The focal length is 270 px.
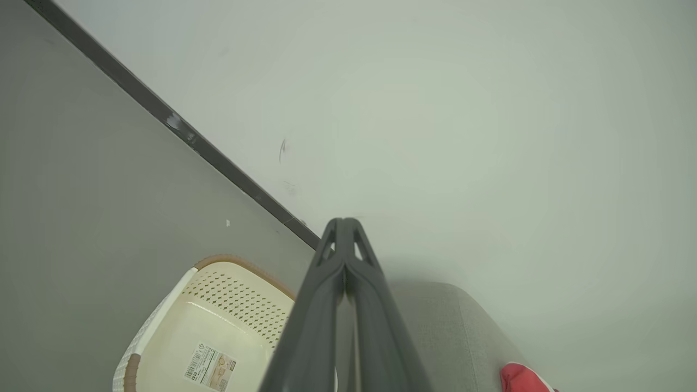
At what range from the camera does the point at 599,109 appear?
1.453 ft

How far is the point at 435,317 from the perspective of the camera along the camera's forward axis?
0.572m

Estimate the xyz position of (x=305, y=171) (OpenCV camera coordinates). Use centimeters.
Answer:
(-9.7, -3.8, 60.9)

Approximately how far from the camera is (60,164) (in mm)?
390

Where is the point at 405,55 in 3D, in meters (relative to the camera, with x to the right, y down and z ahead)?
(0.094, -0.218, 0.438)

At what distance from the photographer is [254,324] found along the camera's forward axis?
19.58 inches

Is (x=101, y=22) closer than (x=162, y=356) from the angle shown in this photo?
No

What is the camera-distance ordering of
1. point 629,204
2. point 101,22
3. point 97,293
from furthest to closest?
point 629,204 → point 101,22 → point 97,293

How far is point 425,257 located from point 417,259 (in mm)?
21

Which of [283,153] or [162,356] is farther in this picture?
[283,153]

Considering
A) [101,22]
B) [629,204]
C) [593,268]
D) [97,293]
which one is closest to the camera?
[97,293]

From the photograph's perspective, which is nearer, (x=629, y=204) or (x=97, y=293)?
(x=97, y=293)

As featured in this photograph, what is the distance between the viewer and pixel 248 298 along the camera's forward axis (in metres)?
0.461

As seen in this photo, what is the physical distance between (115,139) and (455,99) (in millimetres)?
619

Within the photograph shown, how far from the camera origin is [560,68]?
1.363 feet

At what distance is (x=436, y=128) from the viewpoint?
1.666 feet

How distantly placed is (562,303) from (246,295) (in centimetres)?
89.7

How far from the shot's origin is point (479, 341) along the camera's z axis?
52.3cm

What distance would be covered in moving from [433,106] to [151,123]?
0.569 metres

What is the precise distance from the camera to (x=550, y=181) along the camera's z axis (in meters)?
0.544

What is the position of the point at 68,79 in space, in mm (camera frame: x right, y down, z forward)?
(-505, -195, 453)

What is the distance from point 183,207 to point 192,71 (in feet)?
0.860

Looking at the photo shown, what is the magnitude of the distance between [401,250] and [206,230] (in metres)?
0.482
